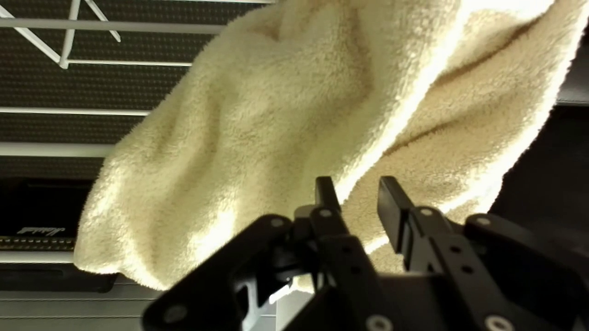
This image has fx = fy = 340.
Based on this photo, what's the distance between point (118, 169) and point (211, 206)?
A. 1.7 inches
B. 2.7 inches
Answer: B
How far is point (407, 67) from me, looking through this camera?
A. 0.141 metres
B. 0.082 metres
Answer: A
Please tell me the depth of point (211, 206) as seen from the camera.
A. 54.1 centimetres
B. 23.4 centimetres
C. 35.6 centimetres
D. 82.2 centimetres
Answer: B
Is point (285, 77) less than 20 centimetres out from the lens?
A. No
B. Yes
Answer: B
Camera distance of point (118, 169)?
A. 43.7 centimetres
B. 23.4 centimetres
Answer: B
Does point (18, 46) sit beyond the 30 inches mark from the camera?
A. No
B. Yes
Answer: B
